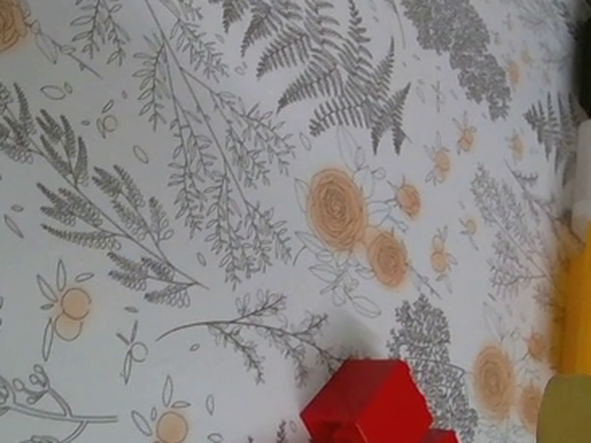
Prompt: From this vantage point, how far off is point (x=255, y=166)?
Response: About 27.5 centimeters.

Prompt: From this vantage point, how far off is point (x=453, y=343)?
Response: About 35.0 centimeters.

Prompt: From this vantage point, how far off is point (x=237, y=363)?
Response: About 25.2 centimeters.

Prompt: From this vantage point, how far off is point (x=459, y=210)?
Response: About 37.8 centimeters.

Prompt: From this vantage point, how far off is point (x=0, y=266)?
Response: About 19.5 centimeters.

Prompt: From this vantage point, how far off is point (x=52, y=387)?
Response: About 20.0 centimeters.

